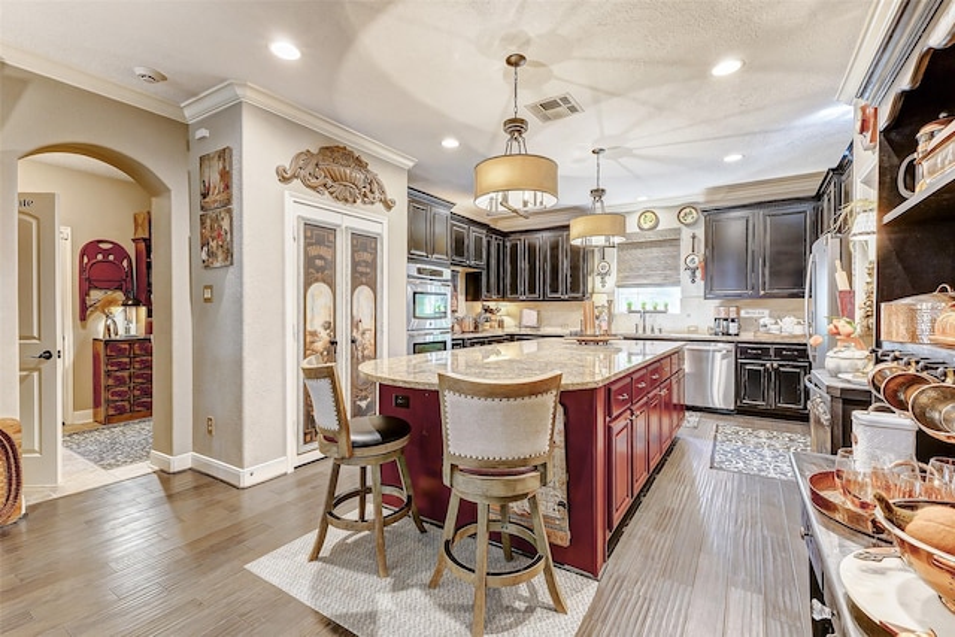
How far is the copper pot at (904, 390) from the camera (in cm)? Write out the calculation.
Opposite edges: (891, 408), (927, 374)
Actual size ≈ 10.1 cm
Apparent size = √((927 − 891)² + (408 − 374)²) = 50 px
Focal length ≈ 430 px
Depth = focal length × actual size / apparent size = 430 × 10.1 / 50 = 86.9 cm
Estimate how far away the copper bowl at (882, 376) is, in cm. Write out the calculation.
Opposite edges: (874, 396), (906, 365)
Actual size ≈ 10.0 cm
Apparent size = √((906 − 874)² + (396 − 365)²) = 45 px
Depth = focal length × actual size / apparent size = 430 × 10.0 / 45 = 95.6 cm
